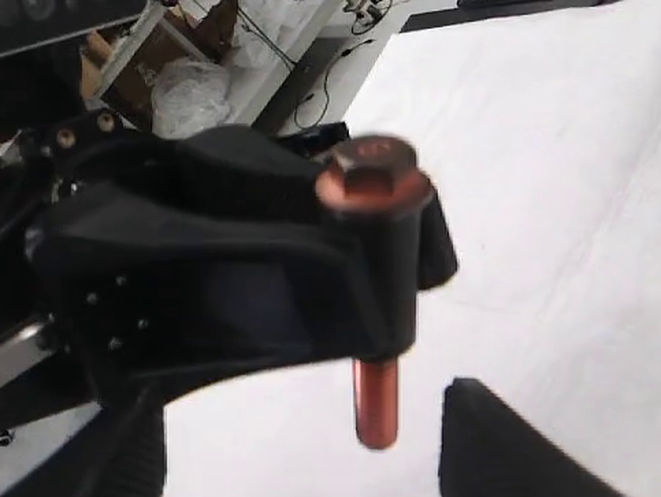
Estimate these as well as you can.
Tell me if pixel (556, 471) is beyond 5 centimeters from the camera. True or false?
True.
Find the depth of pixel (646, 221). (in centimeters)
45.4 centimeters.
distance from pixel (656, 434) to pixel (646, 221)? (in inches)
5.7 inches.
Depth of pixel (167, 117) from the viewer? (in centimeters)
272.7 centimeters.
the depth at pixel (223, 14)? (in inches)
117.1 inches.
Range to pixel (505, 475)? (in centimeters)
8.6 centimeters.
